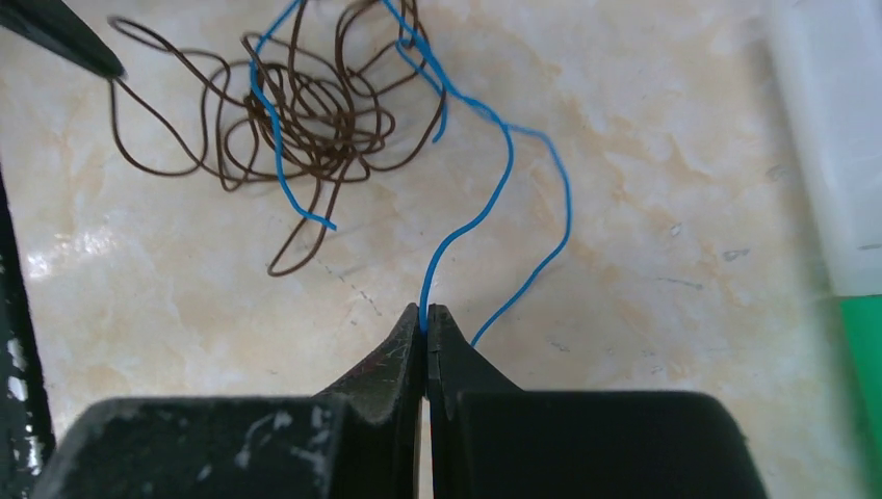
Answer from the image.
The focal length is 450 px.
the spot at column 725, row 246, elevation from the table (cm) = 0.0
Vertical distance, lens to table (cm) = 19.4
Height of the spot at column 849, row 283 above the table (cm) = 3.0
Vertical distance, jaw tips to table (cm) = 4.5
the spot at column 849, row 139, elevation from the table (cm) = 3.6
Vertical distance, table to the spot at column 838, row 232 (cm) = 3.0
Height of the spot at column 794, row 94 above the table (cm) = 2.8
